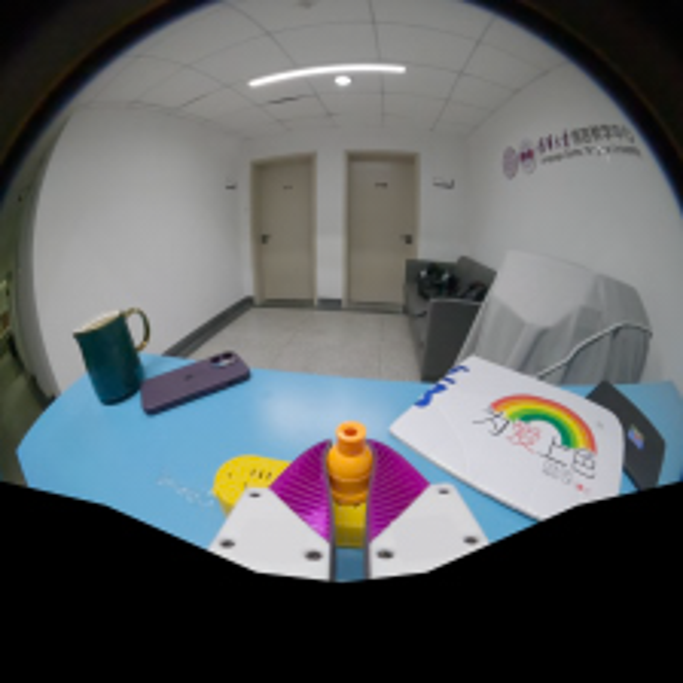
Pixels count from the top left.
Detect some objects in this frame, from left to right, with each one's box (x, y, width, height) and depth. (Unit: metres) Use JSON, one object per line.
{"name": "purple smartphone", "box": [140, 351, 110, 64], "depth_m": 0.355}
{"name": "yellow plastic object", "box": [213, 454, 77, 61], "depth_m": 0.178}
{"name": "yellow plastic object", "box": [332, 503, 34, 46], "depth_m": 0.143}
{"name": "white rainbow box", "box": [390, 357, 235, 161], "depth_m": 0.202}
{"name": "gray sofa", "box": [402, 256, 95, 125], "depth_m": 1.521}
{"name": "black bag", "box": [418, 262, 39, 37], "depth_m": 2.407}

